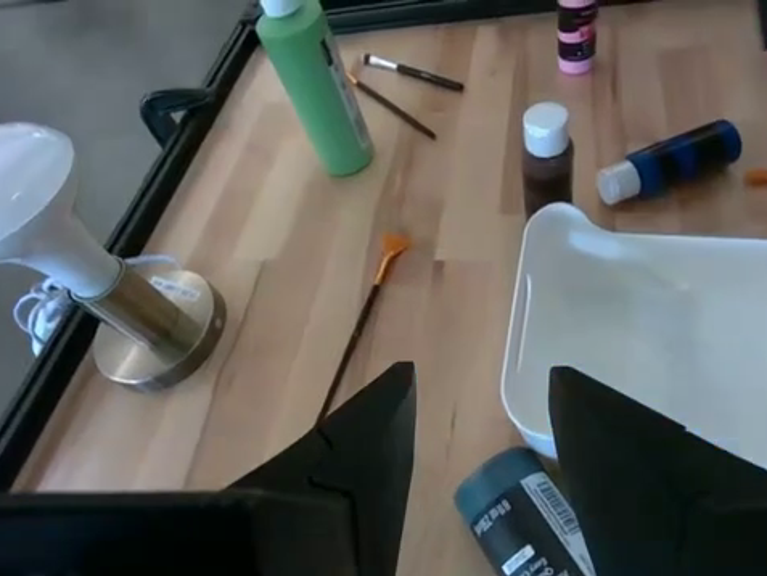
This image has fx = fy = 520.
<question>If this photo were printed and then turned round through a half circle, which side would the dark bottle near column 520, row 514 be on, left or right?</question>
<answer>left</answer>
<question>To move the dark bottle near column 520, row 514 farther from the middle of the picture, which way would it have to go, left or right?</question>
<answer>right</answer>
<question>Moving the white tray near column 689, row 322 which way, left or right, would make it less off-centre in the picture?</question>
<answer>left</answer>
